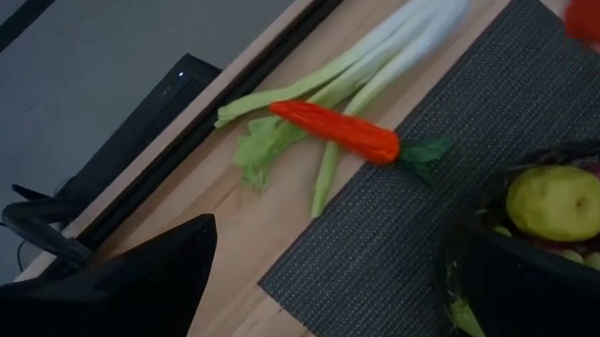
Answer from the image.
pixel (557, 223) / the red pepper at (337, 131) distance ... 20.9 cm.
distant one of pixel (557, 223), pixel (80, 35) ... Pixel (80, 35).
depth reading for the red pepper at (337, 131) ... 33.8 cm.
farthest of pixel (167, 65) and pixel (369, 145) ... Pixel (167, 65).
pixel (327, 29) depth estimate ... 39.8 cm.
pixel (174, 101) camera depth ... 74.3 cm.
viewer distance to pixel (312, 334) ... 37.7 cm.
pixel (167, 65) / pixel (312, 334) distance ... 113.9 cm.
